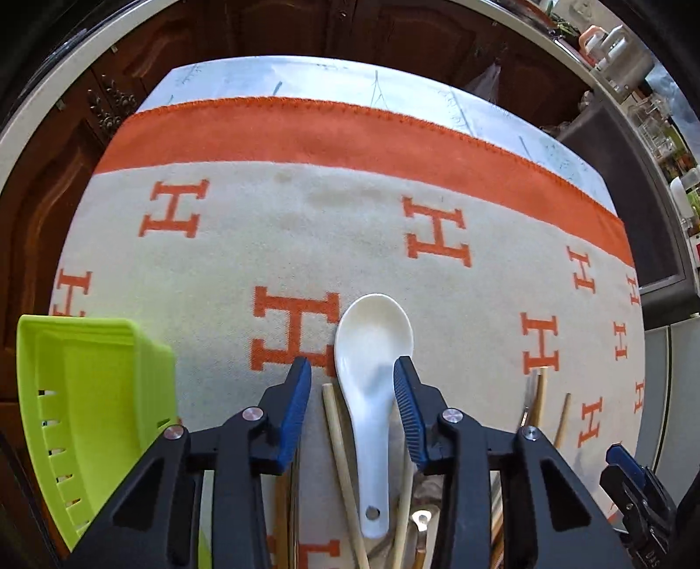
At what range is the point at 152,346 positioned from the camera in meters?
0.097

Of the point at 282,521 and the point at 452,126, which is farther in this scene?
the point at 452,126

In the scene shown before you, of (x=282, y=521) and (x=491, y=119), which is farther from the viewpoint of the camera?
(x=491, y=119)

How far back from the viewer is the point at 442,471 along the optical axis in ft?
0.208

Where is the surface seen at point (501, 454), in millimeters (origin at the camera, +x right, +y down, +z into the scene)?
(46, 48, 61)

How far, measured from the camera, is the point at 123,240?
0.131 m

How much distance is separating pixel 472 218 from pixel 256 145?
6.42 inches

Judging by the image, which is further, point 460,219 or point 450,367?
point 460,219

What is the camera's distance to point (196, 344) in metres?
0.127

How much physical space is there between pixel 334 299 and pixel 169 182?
143 mm

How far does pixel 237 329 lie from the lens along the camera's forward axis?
0.436 ft

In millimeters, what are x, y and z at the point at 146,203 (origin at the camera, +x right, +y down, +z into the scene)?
(-139, -64, 138)

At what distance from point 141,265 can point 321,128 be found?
0.158 meters

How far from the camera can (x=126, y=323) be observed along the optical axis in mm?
81

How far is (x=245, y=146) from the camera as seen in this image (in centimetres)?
15.9

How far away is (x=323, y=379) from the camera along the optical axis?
134mm

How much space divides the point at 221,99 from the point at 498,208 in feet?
0.819

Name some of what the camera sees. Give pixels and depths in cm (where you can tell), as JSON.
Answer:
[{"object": "lime green slotted basket", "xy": [88, 415]}, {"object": "white ceramic spoon", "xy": [372, 350], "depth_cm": 13.9}]
